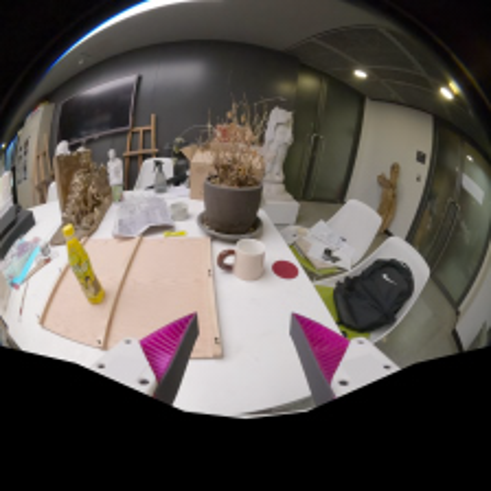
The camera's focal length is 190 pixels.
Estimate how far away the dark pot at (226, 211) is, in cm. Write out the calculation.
True span ≈ 19.5 cm
Edges: (205, 206), (257, 210)
Span in the image = √((257 − 205)² + (210 − 206)²) = 52 px
Depth = focal length × true span ÷ span in the image = 190 × 19.5 ÷ 52 = 71.2 cm
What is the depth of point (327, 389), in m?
0.062
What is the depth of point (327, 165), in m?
3.237
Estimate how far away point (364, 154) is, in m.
3.039
